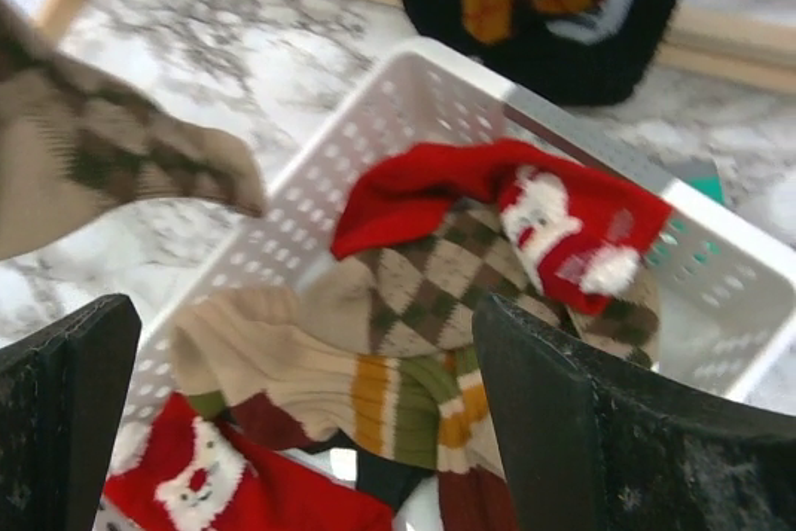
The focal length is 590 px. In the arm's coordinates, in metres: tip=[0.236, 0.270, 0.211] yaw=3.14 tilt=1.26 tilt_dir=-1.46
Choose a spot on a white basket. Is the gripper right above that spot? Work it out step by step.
White basket: pixel (725, 274)
Going straight down, the gripper lands at: (418, 381)
Error right in the picture: about 0.134 m
Error up in the picture: about 0.034 m
Picture right, in the arm's axes = (cos(yaw), sin(yaw)) = (cos(3.14), sin(3.14)) = (-1.000, 0.002)
Picture up, in the arm's axes = (-sin(yaw), cos(yaw)) = (-0.002, -1.000)
Move = error right * picture right + error up * picture up = 0.134 * (-1.000, 0.002) + 0.034 * (-0.002, -1.000) = (-0.134, -0.034) m
Target = tip + move = (0.236, 0.270) + (-0.134, -0.034) = (0.102, 0.236) m
Distance to move = sqrt((-0.134)^2 + (-0.034)^2) = 0.138 m
Lined up (within 0.02 m)? 0.138 >= 0.02, so no
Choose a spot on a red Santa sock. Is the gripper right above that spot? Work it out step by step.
Red Santa sock: pixel (249, 513)
Going straight down, the gripper lands at: (418, 381)
Error right in the picture: about -0.098 m
Error up in the picture: about -0.061 m
Picture right, in the arm's axes = (cos(yaw), sin(yaw)) = (cos(3.14), sin(3.14)) = (-1.000, 0.002)
Picture up, in the arm's axes = (-sin(yaw), cos(yaw)) = (-0.002, -1.000)
Move = error right * picture right + error up * picture up = -0.098 * (-1.000, 0.002) + (-0.061) * (-0.002, -1.000) = (0.098, 0.061) m
Target = tip + move = (0.236, 0.270) + (0.098, 0.061) = (0.334, 0.331) m
Distance to move = sqrt(0.098^2 + 0.061^2) = 0.115 m
Lined up (within 0.02 m)? 0.115 >= 0.02, so no
